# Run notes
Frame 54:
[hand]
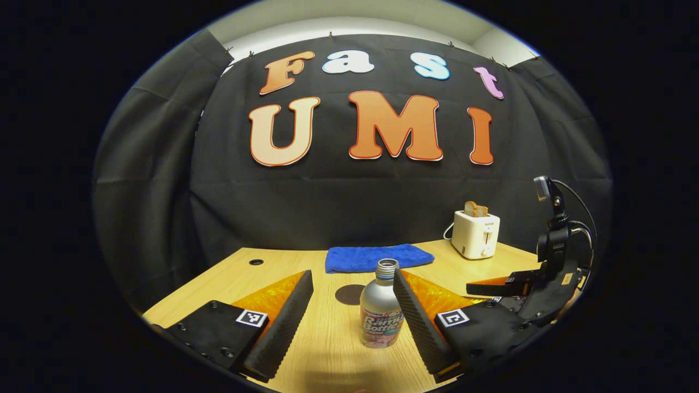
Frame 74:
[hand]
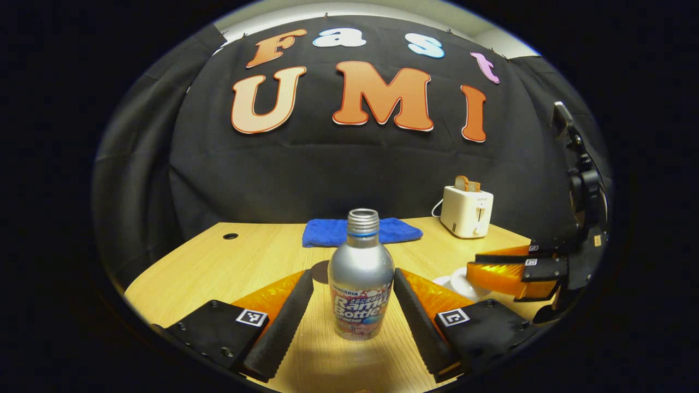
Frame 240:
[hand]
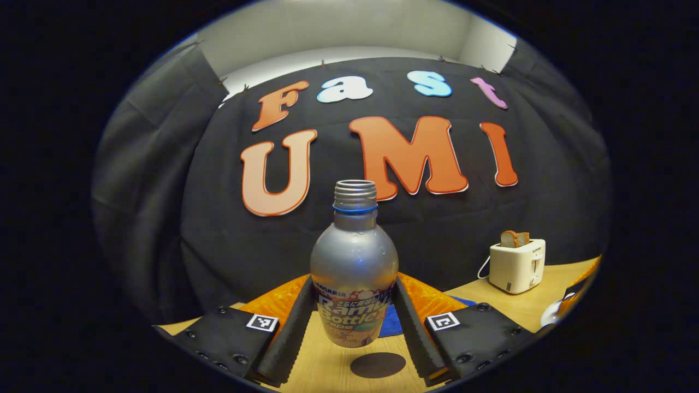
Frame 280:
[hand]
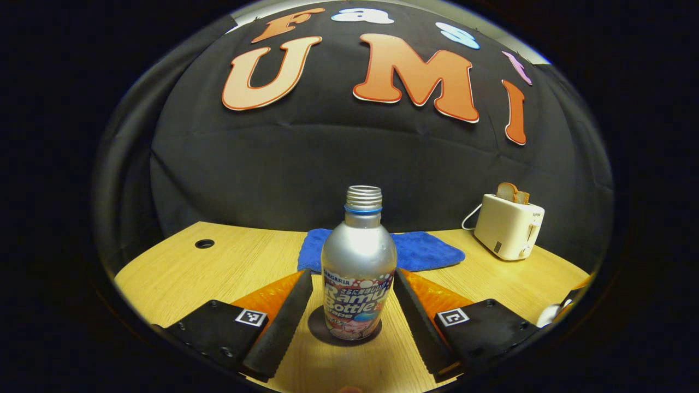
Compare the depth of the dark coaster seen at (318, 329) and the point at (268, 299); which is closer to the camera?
The point at (268, 299).
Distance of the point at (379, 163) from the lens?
15.3 inches.
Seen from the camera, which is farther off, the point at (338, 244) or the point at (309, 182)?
The point at (309, 182).
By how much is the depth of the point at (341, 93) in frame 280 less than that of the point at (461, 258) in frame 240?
4.6 inches.
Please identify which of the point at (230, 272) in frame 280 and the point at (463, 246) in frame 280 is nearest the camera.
The point at (230, 272) in frame 280.
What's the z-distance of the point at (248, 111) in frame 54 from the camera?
18.9 inches.
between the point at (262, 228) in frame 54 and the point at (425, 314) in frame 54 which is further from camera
The point at (262, 228) in frame 54.
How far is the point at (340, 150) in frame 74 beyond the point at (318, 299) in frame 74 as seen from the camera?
11.7 inches.
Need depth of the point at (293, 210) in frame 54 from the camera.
21.3 inches.
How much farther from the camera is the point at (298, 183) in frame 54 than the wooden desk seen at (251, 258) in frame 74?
8.5 inches.
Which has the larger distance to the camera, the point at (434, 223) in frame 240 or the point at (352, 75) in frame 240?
The point at (352, 75) in frame 240.
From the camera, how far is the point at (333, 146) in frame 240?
20.2 inches.
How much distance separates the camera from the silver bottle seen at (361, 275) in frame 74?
4.3 inches.
